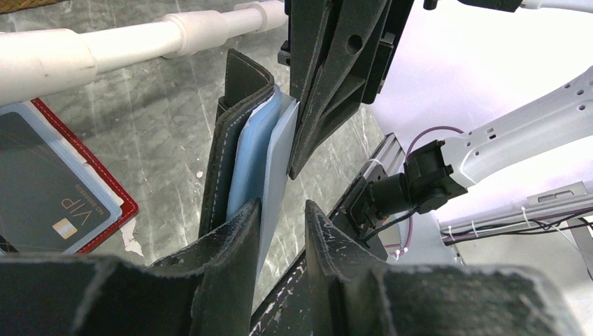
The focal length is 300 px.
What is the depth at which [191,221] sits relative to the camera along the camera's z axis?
26.2 centimetres

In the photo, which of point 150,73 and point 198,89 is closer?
point 150,73

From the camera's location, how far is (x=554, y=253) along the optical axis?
2.810 ft

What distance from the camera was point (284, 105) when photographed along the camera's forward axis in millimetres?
154

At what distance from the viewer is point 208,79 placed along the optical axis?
1.111ft

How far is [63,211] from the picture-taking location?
187 millimetres

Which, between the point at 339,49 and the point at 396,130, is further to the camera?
the point at 396,130

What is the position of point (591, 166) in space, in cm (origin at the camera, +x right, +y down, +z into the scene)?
(60.0, -0.6, 60.5)

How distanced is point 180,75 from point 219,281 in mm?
289

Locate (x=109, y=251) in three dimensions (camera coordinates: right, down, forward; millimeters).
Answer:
(-128, 56, 206)

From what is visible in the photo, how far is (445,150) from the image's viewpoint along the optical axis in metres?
0.428

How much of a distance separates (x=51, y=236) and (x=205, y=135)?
0.519 feet

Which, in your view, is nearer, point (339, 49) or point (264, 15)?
point (339, 49)

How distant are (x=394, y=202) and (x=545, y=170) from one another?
42.3cm

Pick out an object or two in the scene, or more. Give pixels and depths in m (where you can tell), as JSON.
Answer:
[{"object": "light blue card", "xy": [276, 175]}, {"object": "card holder", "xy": [224, 140], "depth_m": 0.114}]

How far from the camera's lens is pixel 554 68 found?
569 mm

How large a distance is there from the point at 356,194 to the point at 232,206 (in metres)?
0.388

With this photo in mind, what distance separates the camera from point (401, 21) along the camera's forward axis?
17.5cm
